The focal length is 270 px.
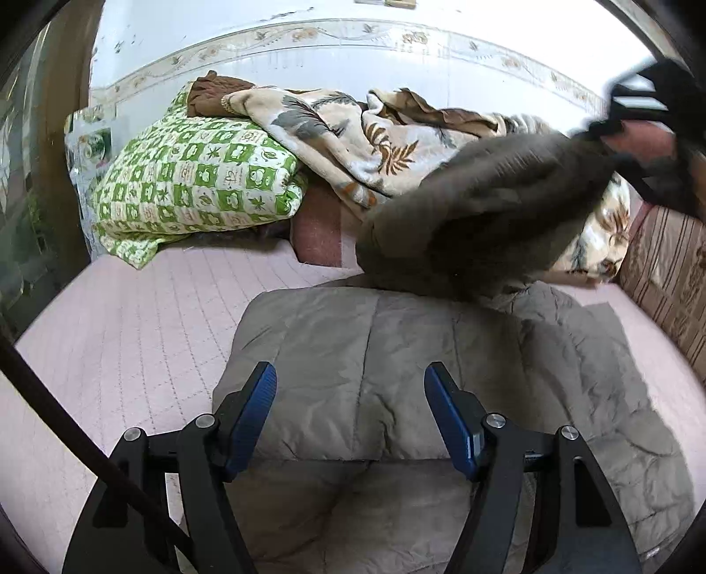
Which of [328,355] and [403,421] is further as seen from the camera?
[328,355]

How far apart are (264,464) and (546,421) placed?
0.687 ft

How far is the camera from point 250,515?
12.2 cm

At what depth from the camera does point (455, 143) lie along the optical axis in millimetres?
455

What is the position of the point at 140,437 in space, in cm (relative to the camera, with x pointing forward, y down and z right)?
(5.7, 4.5, -6.6)

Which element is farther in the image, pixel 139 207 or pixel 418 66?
pixel 418 66

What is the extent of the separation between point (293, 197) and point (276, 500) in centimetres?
41.3

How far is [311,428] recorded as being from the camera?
0.504ft

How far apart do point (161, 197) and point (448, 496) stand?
0.557 meters

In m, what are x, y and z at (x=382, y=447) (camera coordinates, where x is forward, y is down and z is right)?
(0.148, 0.093, 0.019)

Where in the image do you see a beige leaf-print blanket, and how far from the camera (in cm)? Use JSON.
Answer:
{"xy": [353, 137], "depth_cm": 41.4}

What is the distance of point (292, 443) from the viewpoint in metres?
0.151

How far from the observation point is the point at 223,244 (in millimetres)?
488

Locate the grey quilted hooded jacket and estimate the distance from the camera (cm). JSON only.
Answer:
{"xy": [375, 367], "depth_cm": 19.1}

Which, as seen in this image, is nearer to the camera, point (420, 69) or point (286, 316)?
point (286, 316)

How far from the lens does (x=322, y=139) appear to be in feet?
1.231

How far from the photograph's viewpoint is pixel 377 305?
0.251 metres

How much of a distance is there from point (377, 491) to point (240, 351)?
0.507 ft

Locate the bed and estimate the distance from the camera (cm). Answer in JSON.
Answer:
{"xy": [133, 336], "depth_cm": 27.7}

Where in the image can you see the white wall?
(309, 58)

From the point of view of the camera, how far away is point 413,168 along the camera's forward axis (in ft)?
1.471
